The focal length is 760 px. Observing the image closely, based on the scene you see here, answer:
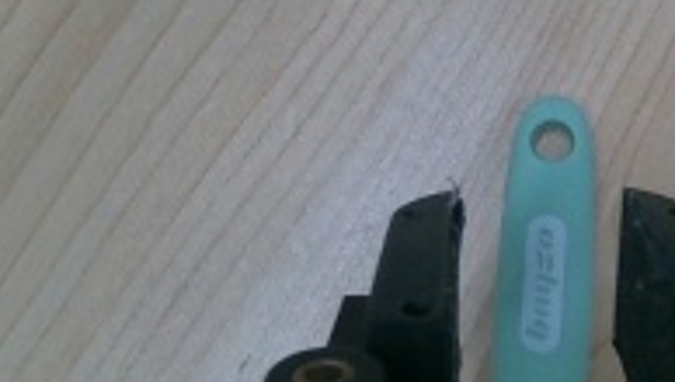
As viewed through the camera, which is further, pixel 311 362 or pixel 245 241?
pixel 245 241

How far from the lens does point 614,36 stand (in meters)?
0.14

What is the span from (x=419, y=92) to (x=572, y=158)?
1.29 inches

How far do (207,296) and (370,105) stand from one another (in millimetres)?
50

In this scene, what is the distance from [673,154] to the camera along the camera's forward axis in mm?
136

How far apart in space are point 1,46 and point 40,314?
0.06 meters

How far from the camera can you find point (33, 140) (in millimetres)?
169

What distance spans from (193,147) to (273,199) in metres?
0.02

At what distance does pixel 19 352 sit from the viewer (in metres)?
0.17

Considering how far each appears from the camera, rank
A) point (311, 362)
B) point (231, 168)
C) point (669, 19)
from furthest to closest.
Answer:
point (231, 168) > point (669, 19) > point (311, 362)

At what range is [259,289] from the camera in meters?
0.15

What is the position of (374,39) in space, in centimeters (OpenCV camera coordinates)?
(0.8, -3.0, 15.2)

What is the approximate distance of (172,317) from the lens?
6.25 inches

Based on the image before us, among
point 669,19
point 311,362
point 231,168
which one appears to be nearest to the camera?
point 311,362

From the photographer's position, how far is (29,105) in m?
0.17

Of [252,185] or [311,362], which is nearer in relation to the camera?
[311,362]

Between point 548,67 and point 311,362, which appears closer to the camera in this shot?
point 311,362

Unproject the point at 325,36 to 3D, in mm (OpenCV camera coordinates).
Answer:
(-2, -31, 155)

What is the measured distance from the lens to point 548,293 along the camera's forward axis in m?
0.14

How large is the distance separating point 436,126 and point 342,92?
0.02 m

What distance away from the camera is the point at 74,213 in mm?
165

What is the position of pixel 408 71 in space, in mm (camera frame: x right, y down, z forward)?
(15, -24, 150)

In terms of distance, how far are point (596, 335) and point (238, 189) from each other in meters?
0.08
